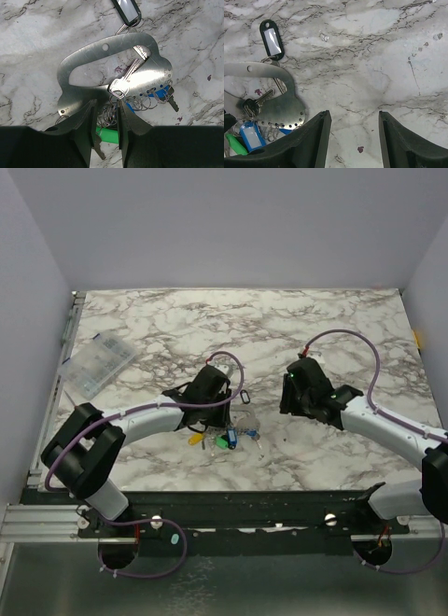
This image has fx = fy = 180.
Q1. From the wrist camera view, how far is the plate at [260, 88] from the fingertips?
A) 1.5 inches B) 12.3 inches C) 6.1 inches D) 3.0 inches
A1. C

